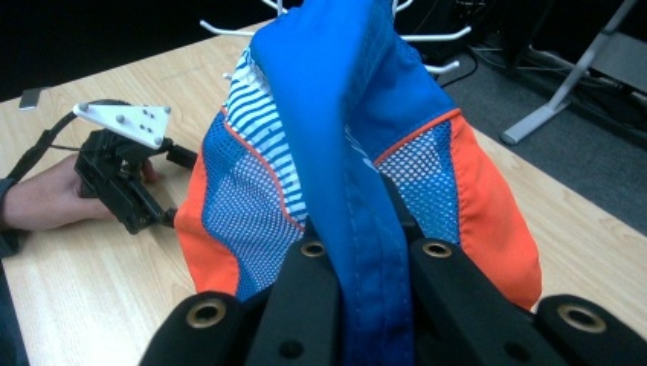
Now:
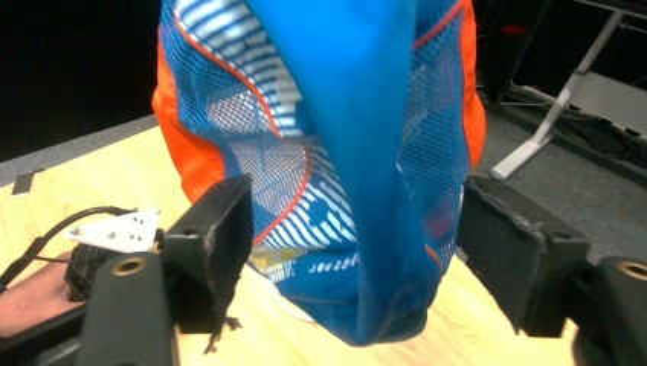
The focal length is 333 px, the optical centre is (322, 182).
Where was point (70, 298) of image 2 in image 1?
[80, 194]
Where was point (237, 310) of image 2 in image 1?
hidden
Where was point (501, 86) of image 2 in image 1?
[519, 50]
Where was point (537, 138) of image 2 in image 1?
[553, 104]
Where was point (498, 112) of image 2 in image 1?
[513, 76]
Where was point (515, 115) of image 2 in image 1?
[531, 80]
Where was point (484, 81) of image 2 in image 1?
[503, 43]
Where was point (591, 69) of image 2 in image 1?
[619, 28]
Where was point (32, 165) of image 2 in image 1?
hidden
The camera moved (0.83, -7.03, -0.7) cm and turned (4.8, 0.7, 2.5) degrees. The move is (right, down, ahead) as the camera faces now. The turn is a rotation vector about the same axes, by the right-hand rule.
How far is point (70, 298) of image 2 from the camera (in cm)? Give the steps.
Match in image 1: (80, 194)
Lens distortion: small
With the camera's turn undone = (80, 194) rotated by (-4.8, -0.7, -2.5) degrees = (73, 233)
Parallax in y = 233 - 298 = -65 px
Pixels from centre = 233 - 182 = 51 px
Depth = (focal length * move down - pixels from centre * move ahead) / parallax = (333 * (-7.03) - 51 * (-0.7)) / (-65) = (-2340.99 - (-35.7)) / (-65) = -2305.29 / (-65) = 35.5 cm
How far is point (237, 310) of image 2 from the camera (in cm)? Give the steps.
Match in image 1: hidden, so can't triangulate
Estimated depth: about 39.4 cm
